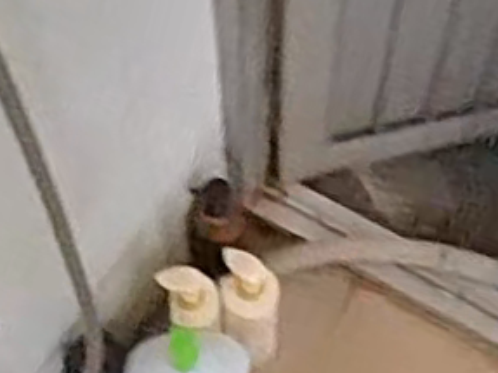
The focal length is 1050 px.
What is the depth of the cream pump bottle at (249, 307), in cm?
155.5
